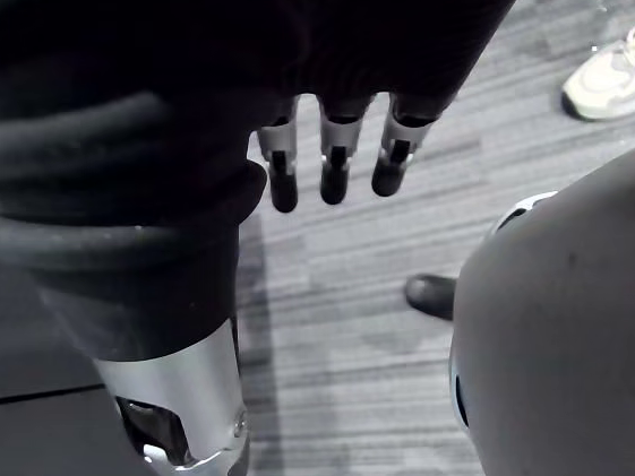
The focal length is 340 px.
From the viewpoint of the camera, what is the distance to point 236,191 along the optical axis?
66mm

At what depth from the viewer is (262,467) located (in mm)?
621

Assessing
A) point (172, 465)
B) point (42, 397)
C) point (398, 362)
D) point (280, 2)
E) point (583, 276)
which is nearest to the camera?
point (280, 2)

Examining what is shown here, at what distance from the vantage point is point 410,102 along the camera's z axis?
3.83 inches

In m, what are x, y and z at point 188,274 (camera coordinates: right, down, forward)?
(-0.024, 0.007, 0.065)

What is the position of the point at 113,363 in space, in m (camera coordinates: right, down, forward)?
(-0.041, 0.025, 0.068)

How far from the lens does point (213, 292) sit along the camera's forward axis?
71mm

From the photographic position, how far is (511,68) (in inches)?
24.40

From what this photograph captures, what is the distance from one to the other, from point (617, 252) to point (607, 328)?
0.078 feet

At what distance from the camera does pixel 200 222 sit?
6.1 centimetres

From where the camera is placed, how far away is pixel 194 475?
0.085 metres

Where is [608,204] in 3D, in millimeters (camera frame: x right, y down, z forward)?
(95, -11, 110)

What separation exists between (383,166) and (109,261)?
138 mm

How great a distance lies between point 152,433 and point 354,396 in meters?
0.573

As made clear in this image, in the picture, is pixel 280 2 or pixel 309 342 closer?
pixel 280 2

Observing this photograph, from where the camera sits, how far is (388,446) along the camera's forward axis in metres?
0.552

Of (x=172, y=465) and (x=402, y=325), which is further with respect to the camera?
(x=402, y=325)

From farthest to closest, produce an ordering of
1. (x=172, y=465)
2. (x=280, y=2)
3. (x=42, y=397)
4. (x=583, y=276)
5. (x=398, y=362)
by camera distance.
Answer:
(x=398, y=362), (x=42, y=397), (x=583, y=276), (x=172, y=465), (x=280, y=2)

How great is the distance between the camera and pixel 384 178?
0.594 ft

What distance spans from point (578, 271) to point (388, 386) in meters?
0.521

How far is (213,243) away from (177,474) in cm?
6.3

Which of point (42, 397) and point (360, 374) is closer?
point (42, 397)

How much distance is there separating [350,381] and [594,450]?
1.731 ft
